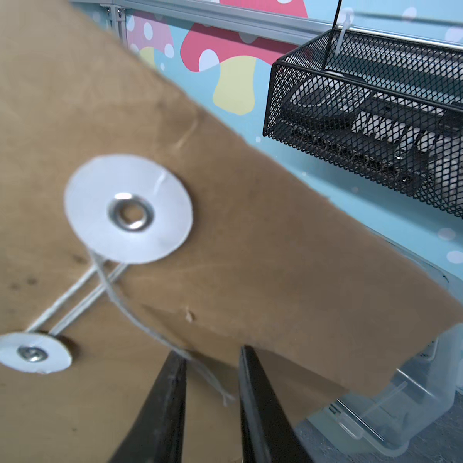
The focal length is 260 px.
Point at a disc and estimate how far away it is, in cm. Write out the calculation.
Position in the image: (117, 184)
Endpoints: (104, 257), (152, 161)
Size in the image = √((152 - 104)² + (257 - 161)²) = 107 px
True size ≈ 2.5 cm
Depth = focal length · true size / size in the image = 260 · 2.5 / 107 = 6.1 cm
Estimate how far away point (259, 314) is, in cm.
8.8
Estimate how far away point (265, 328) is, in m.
0.09
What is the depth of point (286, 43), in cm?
42.7
